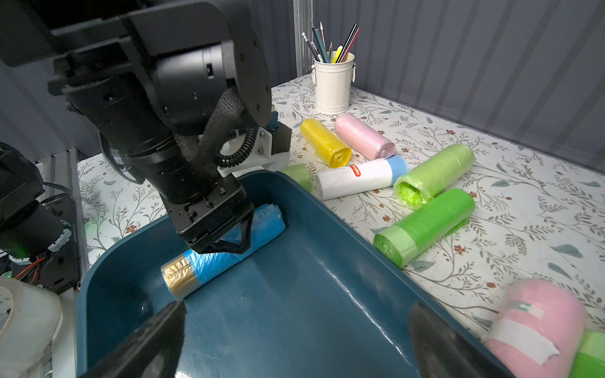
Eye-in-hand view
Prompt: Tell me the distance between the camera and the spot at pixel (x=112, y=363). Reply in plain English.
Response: 6.3 cm.

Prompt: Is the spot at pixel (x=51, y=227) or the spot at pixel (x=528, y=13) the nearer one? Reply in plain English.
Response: The spot at pixel (x=51, y=227) is closer.

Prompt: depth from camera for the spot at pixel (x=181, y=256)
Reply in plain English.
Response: Close to 26.0 cm.

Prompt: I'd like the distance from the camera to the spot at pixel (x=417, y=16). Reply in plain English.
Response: I'd estimate 51.0 cm.

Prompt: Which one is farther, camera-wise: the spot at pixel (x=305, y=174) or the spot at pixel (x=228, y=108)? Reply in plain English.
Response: The spot at pixel (x=305, y=174), it's more distant.

